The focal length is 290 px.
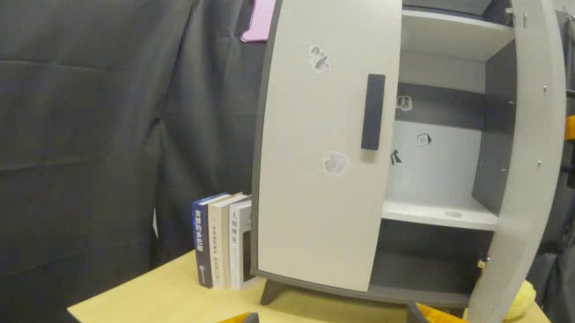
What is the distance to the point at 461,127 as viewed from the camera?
716 mm

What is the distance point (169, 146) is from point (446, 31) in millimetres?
1202

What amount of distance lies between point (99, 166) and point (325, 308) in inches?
39.49

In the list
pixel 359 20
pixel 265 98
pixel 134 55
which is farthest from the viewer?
pixel 134 55

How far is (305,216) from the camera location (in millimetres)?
590

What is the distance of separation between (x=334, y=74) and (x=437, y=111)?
402 millimetres

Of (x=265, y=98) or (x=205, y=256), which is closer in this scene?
(x=265, y=98)

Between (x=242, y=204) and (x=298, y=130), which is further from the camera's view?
(x=242, y=204)

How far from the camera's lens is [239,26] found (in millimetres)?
1193

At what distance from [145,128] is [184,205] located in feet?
1.453

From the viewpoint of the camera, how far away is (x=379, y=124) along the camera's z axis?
476 mm

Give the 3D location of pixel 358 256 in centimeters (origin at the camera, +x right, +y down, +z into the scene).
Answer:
(14.7, 23.0, 55.2)

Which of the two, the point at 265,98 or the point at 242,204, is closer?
the point at 265,98

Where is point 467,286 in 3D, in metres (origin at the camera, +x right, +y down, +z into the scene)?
(0.439, 0.358, 0.531)

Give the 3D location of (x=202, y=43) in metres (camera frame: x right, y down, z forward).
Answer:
(-0.438, -0.652, 1.229)

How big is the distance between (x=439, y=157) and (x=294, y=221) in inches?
19.39

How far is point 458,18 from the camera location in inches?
17.48

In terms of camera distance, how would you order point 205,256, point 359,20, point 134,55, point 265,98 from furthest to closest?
point 134,55 → point 205,256 → point 265,98 → point 359,20

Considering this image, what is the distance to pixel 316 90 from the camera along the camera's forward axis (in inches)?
21.81

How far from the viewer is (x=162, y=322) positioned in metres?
0.534

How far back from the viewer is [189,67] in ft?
3.989

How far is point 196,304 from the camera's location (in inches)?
25.36

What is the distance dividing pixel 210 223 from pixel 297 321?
0.373 m
